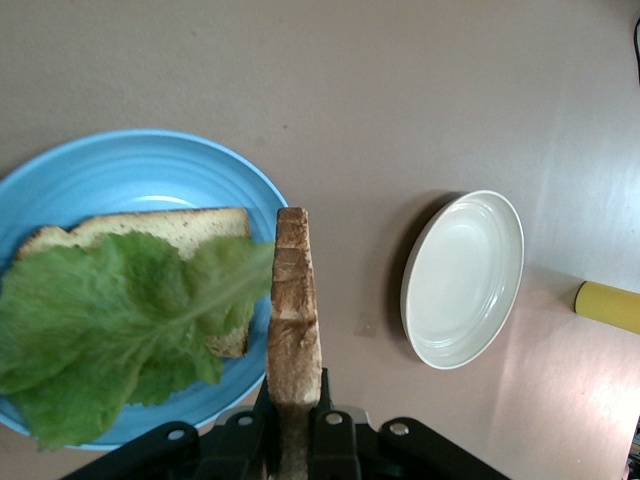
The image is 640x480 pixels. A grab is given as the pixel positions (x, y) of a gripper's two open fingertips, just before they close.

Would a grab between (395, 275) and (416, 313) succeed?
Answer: No

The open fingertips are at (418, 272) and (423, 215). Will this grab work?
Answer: No

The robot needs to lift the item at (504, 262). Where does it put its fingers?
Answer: [[412, 215], [438, 256]]

